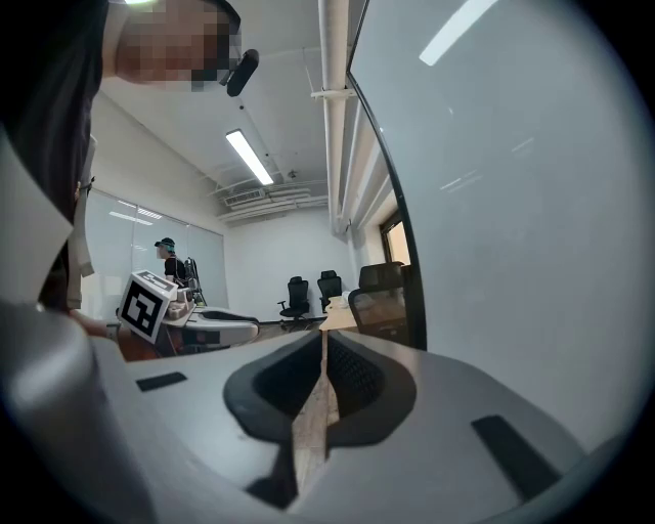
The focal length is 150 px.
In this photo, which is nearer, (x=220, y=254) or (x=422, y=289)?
(x=422, y=289)

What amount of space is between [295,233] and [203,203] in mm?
2232

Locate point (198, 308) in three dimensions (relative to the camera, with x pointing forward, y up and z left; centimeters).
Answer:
(20.4, -8.6, 21.2)

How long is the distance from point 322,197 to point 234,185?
72.34 inches

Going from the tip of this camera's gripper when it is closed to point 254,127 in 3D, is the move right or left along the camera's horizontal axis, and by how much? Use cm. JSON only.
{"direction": "left", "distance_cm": 99.8}

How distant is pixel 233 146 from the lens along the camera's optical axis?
1.53 metres

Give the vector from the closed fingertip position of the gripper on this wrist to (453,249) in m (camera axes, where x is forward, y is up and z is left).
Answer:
(0.056, 0.062, -0.165)

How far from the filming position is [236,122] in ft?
4.96

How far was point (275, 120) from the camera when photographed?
62.84 inches

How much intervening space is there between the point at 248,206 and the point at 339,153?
112.62 inches

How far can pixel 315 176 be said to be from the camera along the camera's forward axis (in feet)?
9.61

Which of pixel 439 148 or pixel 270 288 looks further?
pixel 270 288

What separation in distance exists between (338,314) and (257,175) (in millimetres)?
2344

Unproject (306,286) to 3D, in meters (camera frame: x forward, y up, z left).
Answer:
(3.317, -0.647, 0.457)

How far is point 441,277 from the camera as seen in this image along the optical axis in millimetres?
188

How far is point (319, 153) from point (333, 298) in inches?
91.44

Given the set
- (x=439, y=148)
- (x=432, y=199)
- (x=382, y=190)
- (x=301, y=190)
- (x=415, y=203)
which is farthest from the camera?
(x=301, y=190)

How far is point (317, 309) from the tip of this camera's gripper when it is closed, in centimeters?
345.1

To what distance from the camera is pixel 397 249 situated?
80.14 inches

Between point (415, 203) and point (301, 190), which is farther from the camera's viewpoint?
point (301, 190)

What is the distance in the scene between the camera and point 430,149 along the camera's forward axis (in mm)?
162

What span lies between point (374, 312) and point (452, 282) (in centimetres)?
87.0

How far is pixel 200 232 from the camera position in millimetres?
2782

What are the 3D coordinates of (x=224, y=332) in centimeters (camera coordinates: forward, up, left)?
(18.1, -10.6, 14.4)

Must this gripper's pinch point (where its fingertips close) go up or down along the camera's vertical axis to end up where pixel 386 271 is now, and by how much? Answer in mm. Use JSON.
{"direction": "down", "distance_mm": 51}

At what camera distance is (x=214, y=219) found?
10.474 ft

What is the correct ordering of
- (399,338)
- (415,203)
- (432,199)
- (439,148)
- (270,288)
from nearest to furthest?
(439,148)
(432,199)
(415,203)
(399,338)
(270,288)
